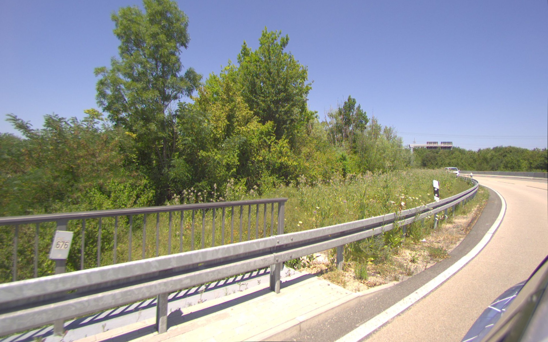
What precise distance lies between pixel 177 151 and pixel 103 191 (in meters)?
3.67

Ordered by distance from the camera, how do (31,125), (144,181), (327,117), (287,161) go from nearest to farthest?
(31,125), (144,181), (287,161), (327,117)

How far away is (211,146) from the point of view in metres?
12.7

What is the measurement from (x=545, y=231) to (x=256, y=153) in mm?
12088

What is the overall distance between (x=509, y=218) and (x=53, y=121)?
14.3 m

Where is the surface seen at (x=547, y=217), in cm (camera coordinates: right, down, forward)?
(938, 161, 960)

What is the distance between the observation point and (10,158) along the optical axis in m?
7.61

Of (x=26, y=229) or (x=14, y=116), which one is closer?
(x=26, y=229)

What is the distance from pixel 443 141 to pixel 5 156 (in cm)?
8540

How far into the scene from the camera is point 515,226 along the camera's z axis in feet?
26.2

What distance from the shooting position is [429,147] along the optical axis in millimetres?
75561

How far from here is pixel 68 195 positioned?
9.24 m

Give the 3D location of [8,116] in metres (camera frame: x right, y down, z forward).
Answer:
(-7.27, -1.36, 7.86)

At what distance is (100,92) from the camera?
9048mm

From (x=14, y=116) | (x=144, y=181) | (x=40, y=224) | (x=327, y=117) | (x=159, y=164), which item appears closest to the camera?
(x=40, y=224)

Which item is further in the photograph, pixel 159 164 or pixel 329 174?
pixel 329 174

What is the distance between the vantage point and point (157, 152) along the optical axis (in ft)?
37.7

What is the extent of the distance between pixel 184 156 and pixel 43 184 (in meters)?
4.43

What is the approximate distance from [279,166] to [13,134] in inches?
406

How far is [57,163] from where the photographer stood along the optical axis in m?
9.14

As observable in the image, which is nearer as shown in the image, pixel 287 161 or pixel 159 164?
pixel 159 164

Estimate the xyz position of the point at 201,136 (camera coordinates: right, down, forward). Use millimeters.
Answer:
(-2668, -1178, 10996)

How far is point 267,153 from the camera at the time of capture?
15145 millimetres
